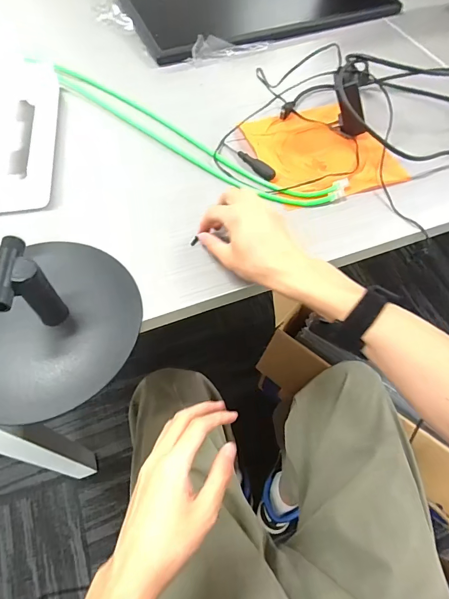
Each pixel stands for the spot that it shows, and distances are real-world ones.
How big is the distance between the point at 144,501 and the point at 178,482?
3.1 centimetres

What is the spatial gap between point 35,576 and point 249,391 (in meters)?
0.696

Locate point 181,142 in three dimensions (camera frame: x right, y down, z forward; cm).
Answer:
(-6.5, -23.7, 56.4)

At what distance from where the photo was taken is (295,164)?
1.795 feet

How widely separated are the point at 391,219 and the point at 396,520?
391mm

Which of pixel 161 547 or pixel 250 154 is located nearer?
pixel 161 547

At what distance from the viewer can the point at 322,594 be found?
0.456 metres

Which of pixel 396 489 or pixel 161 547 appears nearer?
pixel 161 547

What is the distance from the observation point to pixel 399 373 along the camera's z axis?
316 mm

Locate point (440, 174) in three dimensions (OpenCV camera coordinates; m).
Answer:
(0.323, -0.187, 0.561)

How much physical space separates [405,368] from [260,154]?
1.227 feet

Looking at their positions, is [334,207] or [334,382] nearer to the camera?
[334,207]

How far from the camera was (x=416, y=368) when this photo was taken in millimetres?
305

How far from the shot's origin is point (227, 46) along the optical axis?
68.1 centimetres

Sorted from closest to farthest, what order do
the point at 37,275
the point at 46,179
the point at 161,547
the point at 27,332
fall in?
the point at 161,547 < the point at 37,275 < the point at 27,332 < the point at 46,179

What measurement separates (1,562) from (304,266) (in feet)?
3.505

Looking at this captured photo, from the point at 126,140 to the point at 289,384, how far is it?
1.922ft

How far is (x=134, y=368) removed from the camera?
1.200m

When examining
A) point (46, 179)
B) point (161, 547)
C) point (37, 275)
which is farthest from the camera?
point (46, 179)

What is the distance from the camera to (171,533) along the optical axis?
11.41 inches

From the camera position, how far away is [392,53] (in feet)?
2.514

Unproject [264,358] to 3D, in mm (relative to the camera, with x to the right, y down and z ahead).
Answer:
(91, 134, 857)

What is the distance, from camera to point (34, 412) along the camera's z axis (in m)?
0.343
